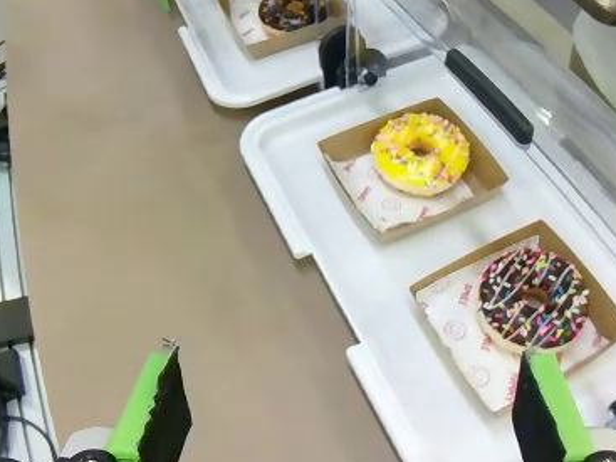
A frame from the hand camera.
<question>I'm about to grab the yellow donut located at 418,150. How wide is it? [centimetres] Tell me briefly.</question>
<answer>Roughly 9.1 centimetres.</answer>
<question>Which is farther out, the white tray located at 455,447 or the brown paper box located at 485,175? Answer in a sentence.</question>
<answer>The brown paper box is deeper.</answer>
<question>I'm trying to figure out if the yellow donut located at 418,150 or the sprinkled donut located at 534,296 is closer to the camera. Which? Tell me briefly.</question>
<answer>Closer: the sprinkled donut</answer>
